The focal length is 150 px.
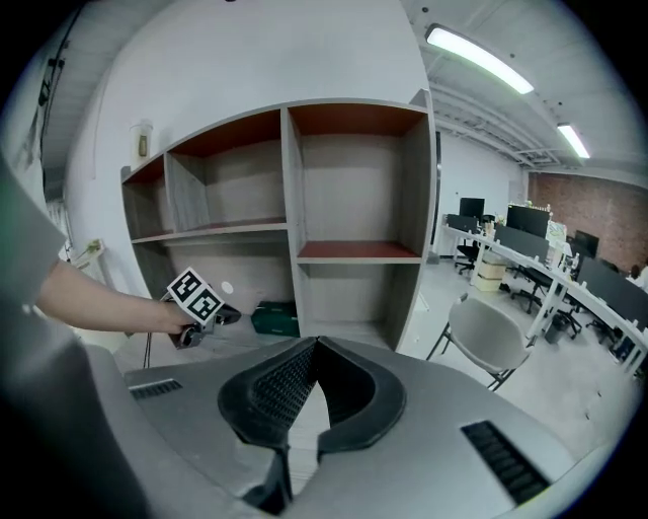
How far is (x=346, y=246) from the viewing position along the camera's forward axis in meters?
0.348

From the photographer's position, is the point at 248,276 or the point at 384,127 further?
the point at 248,276

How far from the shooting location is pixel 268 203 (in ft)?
1.265

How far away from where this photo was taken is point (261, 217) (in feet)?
1.315

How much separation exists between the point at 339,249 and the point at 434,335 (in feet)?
4.632

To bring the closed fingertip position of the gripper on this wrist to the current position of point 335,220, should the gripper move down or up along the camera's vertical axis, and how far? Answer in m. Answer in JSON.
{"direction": "up", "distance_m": 0.153}

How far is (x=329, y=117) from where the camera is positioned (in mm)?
233

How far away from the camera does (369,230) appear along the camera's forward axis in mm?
391

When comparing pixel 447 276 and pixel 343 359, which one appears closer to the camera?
pixel 343 359

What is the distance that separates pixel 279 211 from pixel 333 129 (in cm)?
24.1

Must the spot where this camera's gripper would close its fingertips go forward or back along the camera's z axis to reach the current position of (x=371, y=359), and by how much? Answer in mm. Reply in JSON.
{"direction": "back", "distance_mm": 32}

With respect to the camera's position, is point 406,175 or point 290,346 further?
point 406,175

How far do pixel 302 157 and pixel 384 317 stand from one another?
0.530 metres

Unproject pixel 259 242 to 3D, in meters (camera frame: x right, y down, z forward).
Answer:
(-0.183, -0.047, 0.426)

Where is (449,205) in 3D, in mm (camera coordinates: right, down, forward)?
(2281, -972, 2227)

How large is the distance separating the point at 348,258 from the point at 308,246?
0.380 ft

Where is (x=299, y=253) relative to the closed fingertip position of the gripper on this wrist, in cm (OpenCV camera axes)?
(-4.1, -6.3, 20.5)

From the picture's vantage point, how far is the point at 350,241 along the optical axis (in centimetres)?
38.9

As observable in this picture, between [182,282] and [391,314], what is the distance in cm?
52.9

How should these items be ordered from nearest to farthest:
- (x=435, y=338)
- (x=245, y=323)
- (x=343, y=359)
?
(x=343, y=359), (x=245, y=323), (x=435, y=338)

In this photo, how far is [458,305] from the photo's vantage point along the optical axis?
0.580 metres

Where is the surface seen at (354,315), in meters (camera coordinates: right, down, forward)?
(0.107, 0.189, 0.488)

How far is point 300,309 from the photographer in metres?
0.334

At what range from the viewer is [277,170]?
1.163ft

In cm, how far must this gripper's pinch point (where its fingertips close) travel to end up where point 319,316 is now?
41.9

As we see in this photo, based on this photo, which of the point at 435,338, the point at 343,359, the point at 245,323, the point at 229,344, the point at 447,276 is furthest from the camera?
the point at 447,276

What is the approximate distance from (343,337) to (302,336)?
0.460 feet
